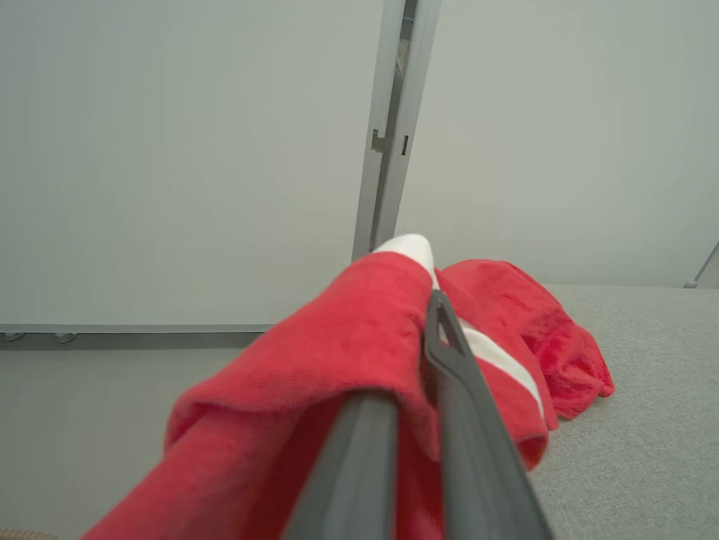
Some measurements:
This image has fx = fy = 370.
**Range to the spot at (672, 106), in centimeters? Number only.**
68.7

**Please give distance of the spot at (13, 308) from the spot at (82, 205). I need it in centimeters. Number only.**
25.8

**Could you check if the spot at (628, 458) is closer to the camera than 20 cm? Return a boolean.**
False

